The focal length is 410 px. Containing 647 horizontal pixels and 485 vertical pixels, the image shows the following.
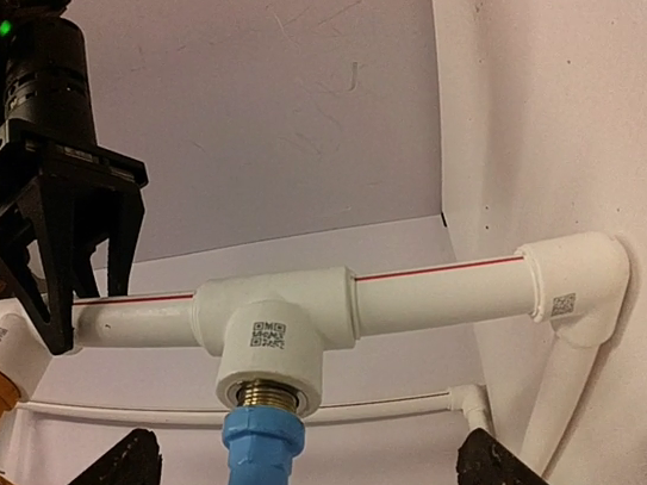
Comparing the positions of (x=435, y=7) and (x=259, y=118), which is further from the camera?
(x=259, y=118)

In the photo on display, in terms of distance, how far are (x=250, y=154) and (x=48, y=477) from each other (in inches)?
27.82

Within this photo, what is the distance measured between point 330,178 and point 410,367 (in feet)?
1.057

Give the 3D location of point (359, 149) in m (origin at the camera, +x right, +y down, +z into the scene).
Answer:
(0.055, -0.143, 0.611)

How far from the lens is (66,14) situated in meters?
0.409

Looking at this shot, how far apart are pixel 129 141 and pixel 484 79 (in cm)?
52.9

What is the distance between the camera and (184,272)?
775 millimetres

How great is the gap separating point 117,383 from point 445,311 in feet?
2.293

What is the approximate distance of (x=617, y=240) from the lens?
0.476 feet

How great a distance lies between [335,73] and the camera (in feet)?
1.676

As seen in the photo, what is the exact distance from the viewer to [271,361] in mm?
127

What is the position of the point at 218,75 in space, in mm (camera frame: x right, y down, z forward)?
(-142, -228, 510)

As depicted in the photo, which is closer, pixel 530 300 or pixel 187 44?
pixel 530 300

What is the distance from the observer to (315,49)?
0.484 meters

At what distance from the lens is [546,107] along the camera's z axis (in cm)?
20.1

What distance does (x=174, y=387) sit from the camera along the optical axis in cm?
62.5

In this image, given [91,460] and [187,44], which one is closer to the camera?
[187,44]
